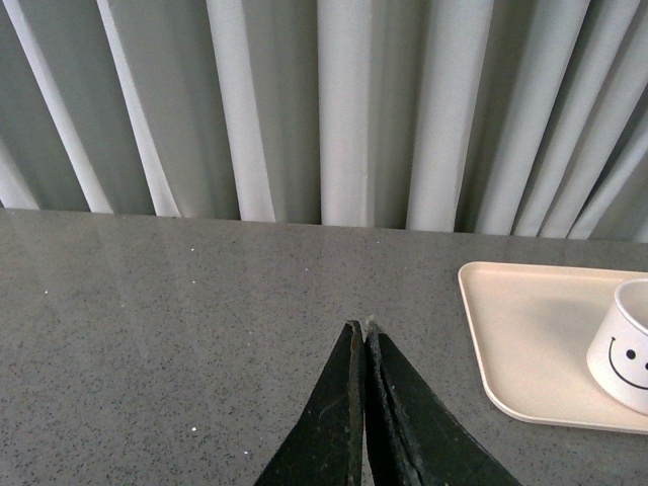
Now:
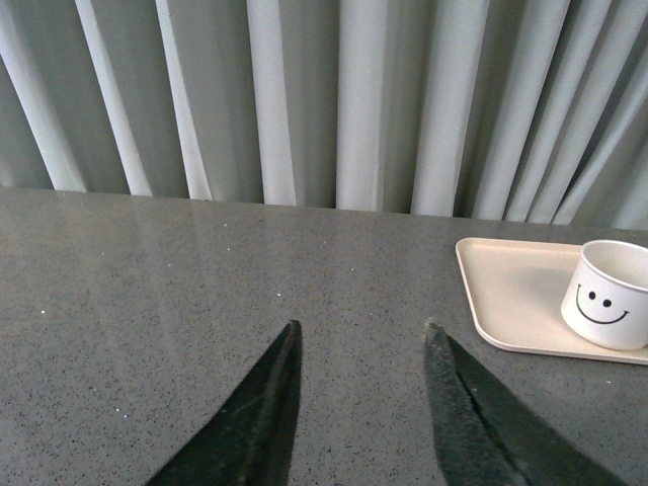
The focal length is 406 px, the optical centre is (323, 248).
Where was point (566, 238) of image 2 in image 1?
[585, 257]
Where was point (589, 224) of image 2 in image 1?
[611, 237]
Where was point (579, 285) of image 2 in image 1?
[613, 337]
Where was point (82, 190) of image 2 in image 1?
[34, 208]
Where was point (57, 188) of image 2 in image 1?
[7, 206]
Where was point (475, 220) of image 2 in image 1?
[479, 235]
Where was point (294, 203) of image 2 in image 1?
[272, 218]
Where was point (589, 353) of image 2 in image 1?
[626, 425]
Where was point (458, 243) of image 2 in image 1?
[461, 269]
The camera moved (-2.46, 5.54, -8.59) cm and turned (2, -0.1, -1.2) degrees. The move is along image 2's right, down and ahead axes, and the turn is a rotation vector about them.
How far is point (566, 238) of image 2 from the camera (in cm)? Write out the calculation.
Same point in image 1: (585, 257)
Lens distortion: small
Corrected for the turn = (585, 257) rotated by (-2, 0.1, 1.2) degrees = (586, 277)
Parallax in y = 277 - 238 = 39 px
Pixels from centre = 277 - 248 = 29 px
Depth = (focal length * move down - pixels from centre * move ahead) / parallax = (406 * 5.54 - 29 * (-8.59)) / 39 = (2249.24 - (-249.11)) / 39 = 2498.35 / 39 = 64.1 cm
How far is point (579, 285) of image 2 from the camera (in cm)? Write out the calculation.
Same point in image 1: (613, 337)
Lens distortion: small
Corrected for the turn = (613, 337) rotated by (-2, 0.1, 1.2) degrees = (614, 358)
Parallax in y = 358 - 285 = 73 px
Pixels from centre = 358 - 248 = 110 px
Depth = (focal length * move down - pixels from centre * move ahead) / parallax = (406 * 5.54 - 110 * (-8.59)) / 73 = (2249.24 - (-944.9)) / 73 = 3194.14 / 73 = 43.8 cm
